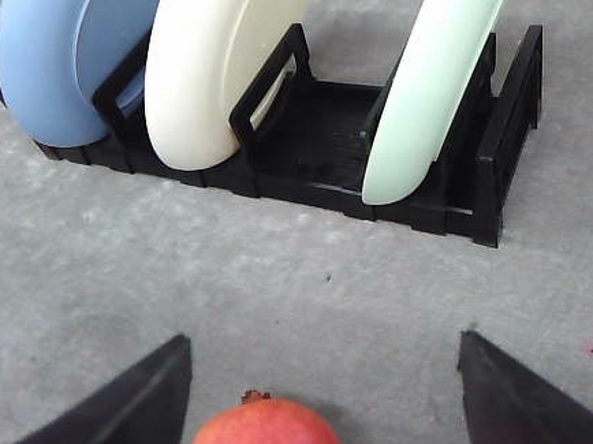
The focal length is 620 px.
How far is pixel [166, 431] from where the picture was taken?
Answer:
0.109 m
Of the two, pixel [267, 212] and pixel [7, 175], which one is farther back?
Answer:
pixel [7, 175]
Guess how far pixel [197, 376] is from the lens.
Answer:
0.377 m
checking depth order, pixel [250, 70] or pixel [502, 303] nearer the camera?
Answer:
pixel [502, 303]
What's the camera depth reading for pixel [338, 222]?
Answer:
0.419 m
